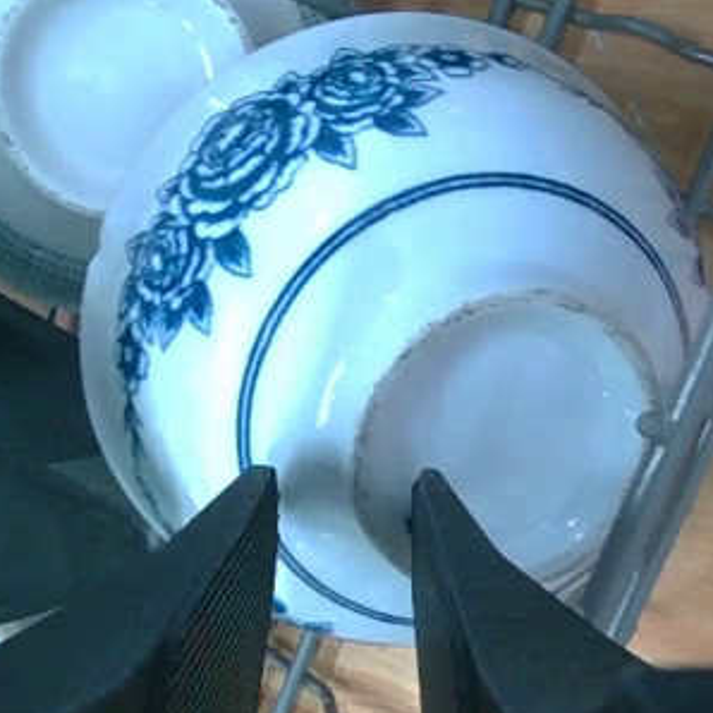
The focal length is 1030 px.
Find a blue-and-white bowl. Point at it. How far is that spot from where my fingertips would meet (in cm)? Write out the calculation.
Where the fingertips would meet: at (341, 491), depth ≈ 14.9 cm
Blue-and-white bowl: at (395, 295), depth ≈ 14.5 cm
Forward = object depth - fingertip depth = 14.5 - 14.9 = -0.4 cm
Right of the fingertips ≈ 0.8 cm
Down from the fingertips ≈ -2.8 cm
Total distance = √(forward² + right² + down²) = √((-0.4)² + 0.8² + (-2.8)²) = 2.9 cm
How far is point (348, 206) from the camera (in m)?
0.15
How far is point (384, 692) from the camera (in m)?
0.26
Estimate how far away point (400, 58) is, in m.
0.16
